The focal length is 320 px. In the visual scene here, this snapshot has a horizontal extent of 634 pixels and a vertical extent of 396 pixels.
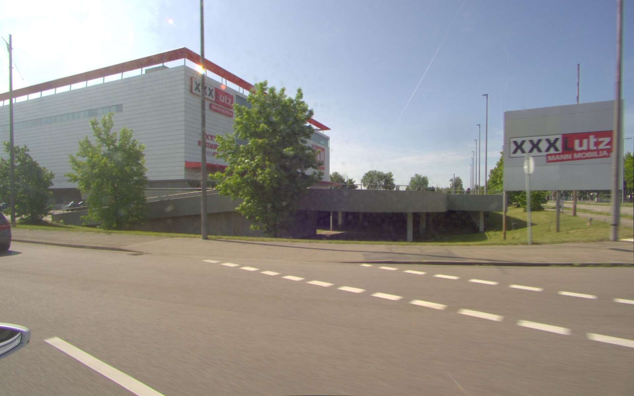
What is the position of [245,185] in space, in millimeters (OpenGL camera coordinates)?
(-3710, 890, -16630)

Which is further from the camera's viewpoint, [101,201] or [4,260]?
[101,201]

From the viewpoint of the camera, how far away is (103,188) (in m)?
21.9

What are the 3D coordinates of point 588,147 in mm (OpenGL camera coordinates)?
(13501, 2708, -16165)

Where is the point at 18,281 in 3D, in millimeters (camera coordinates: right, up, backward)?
(-5834, -1462, -6321)

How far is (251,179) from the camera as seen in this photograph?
15.9m

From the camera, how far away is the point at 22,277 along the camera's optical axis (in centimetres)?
678

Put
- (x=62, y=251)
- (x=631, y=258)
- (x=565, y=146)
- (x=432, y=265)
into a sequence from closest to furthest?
(x=432, y=265) < (x=631, y=258) < (x=62, y=251) < (x=565, y=146)

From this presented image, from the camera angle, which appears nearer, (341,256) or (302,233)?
(341,256)

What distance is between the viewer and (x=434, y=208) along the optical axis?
20.7 metres

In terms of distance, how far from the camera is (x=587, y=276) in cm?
687

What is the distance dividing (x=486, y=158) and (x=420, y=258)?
38513 mm

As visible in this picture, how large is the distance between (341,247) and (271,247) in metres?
2.34

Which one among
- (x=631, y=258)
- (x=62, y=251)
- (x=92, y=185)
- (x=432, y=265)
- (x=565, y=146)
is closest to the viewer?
(x=432, y=265)

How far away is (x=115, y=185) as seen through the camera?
912 inches

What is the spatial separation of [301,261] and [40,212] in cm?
3028

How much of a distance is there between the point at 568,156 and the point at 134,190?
89.5ft

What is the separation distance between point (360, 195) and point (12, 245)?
15.1m

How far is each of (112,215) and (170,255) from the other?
16.0 m

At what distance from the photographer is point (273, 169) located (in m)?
15.0

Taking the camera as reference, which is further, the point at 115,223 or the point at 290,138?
the point at 115,223

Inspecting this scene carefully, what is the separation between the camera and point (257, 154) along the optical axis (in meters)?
17.3

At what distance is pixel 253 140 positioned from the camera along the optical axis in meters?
14.9
